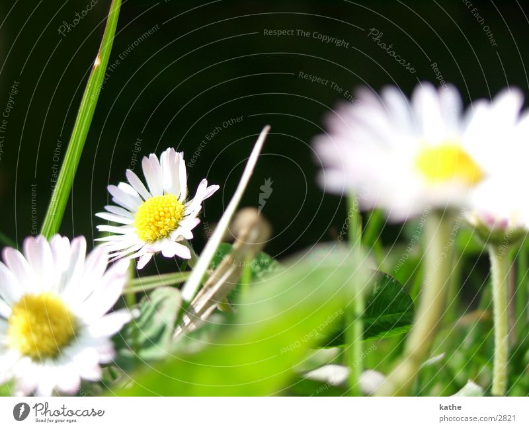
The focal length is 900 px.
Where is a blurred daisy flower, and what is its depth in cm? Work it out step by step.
Location: (416, 147)
Opposite edges: (321, 160), (512, 131)
Size in the image = √((512 - 321)² + (160 - 131)²) = 193 px
Actual size ≈ 2.3 cm
Distance = focal length · actual size / size in the image = 900 · 2.3 / 193 = 10.7 cm
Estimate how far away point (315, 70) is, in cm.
12.2
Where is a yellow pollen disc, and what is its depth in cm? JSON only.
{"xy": [447, 164], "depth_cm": 10.7}
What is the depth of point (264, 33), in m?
0.122
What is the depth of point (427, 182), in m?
0.106
